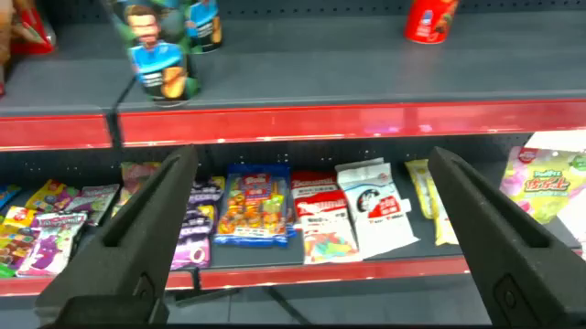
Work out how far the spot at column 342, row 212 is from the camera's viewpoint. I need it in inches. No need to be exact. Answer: 27
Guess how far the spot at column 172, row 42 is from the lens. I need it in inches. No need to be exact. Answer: 12
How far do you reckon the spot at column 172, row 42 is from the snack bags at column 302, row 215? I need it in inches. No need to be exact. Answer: 18
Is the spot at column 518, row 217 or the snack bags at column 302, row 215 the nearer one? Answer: spot at column 518, row 217
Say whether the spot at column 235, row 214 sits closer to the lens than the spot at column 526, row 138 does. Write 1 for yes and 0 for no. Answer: 1
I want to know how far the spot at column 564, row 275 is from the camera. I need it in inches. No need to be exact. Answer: 3
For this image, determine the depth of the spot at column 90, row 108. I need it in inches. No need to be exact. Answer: 14
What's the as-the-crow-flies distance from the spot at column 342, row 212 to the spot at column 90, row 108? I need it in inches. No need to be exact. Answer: 20
